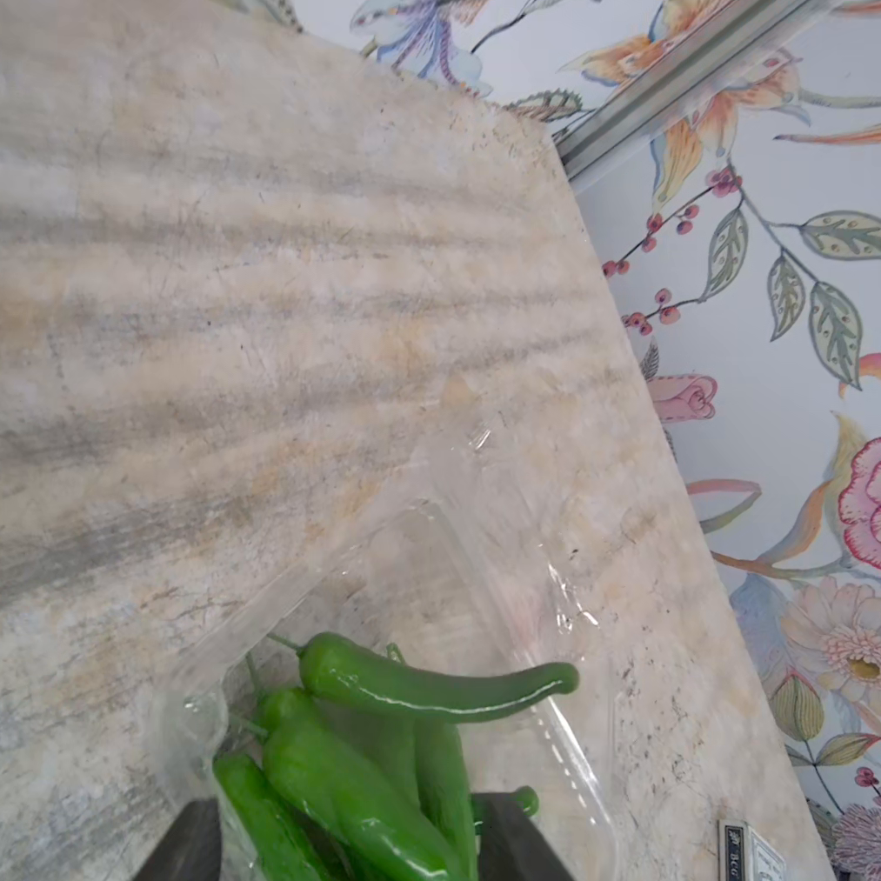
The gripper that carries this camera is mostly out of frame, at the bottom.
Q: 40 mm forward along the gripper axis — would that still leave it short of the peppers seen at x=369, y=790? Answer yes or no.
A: Yes
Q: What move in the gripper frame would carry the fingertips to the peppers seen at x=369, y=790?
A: Right by 4 mm / down by 57 mm / forward by 53 mm
